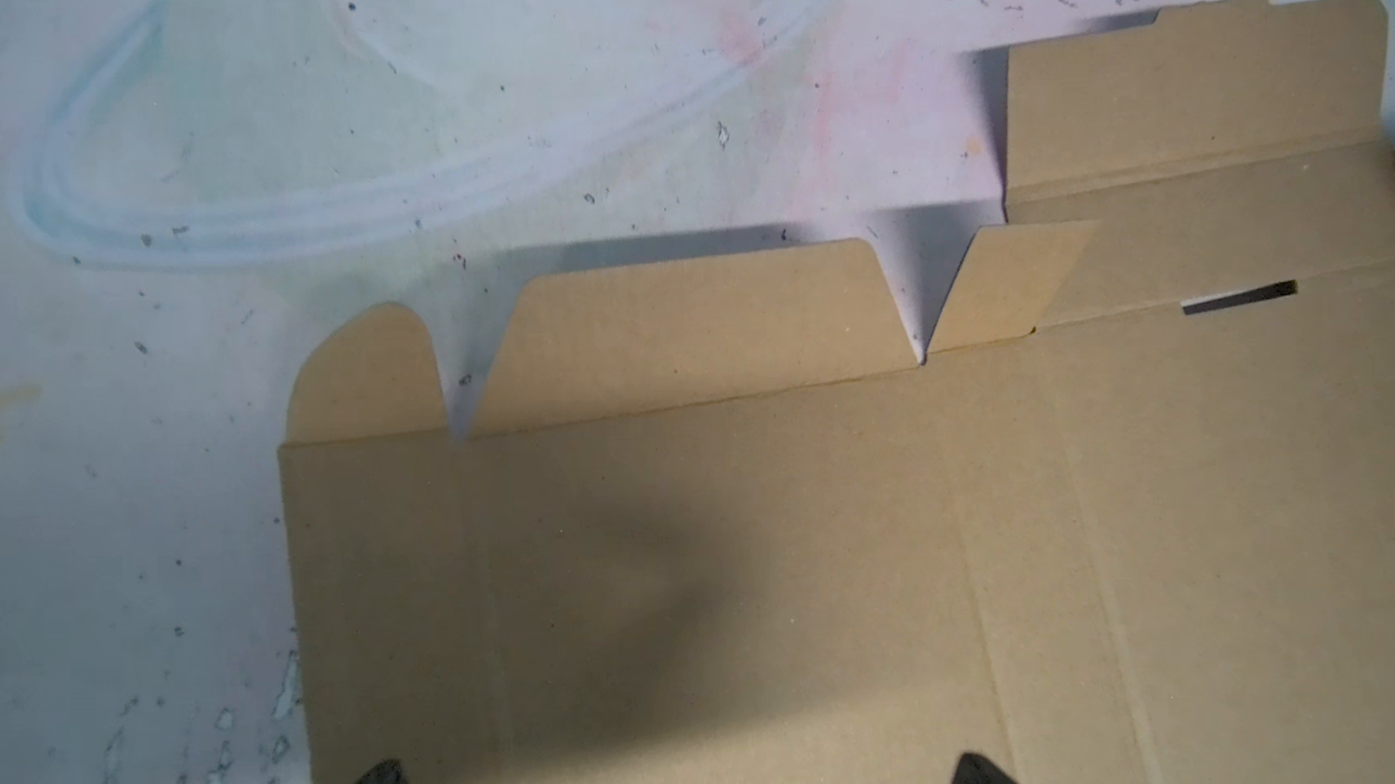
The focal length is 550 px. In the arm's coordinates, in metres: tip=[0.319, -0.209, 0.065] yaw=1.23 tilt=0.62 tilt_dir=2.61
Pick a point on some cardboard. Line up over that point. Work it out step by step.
Cardboard: pixel (770, 566)
Where the gripper would land: (640, 693)
Gap right in the image ≈ 0.037 m
Gap up in the image ≈ 0.032 m
Image right, in the arm's axes = (cos(yaw), sin(yaw)) = (cos(1.23), sin(1.23)) = (0.334, 0.942)
Image up, in the arm's axes = (-sin(yaw), cos(yaw)) = (-0.942, 0.334)
Move = gap right · image right + gap up · image up = 0.037 · (0.334, 0.942) + 0.032 · (-0.942, 0.334) = (-0.018, 0.046) m
New position = tip + move = (0.319, -0.209) + (-0.018, 0.046) = (0.301, -0.163) m
Distance to move = √((-0.018)² + 0.046²) = 0.049 m
Lined up before the move (within 0.02 m)? 0.049 ≥ 0.02, so no
